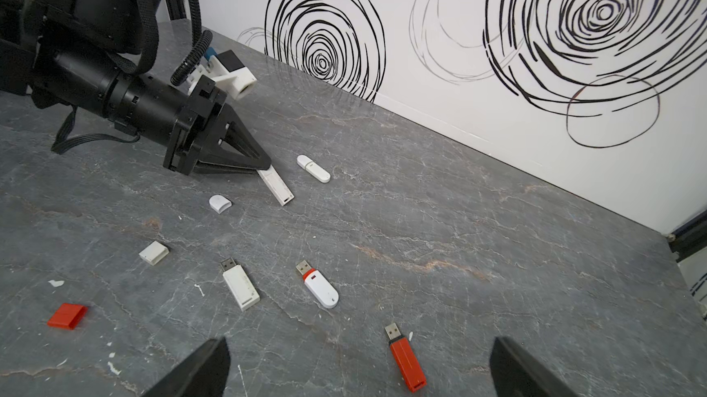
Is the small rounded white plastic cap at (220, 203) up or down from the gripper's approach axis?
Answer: Move down.
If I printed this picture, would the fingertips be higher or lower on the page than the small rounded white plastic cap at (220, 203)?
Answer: In the picture, the fingertips appear lower than the small rounded white plastic cap at (220, 203).
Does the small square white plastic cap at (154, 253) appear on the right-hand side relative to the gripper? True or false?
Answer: False.
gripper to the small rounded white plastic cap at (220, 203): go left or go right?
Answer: Should be left.
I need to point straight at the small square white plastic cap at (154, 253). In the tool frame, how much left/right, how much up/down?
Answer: Move the gripper 202 mm to the left and 79 mm down.
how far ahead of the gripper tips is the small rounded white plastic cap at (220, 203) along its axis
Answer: Approx. 221 mm.
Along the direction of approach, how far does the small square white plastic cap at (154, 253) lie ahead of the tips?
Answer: I'd say 150 mm.
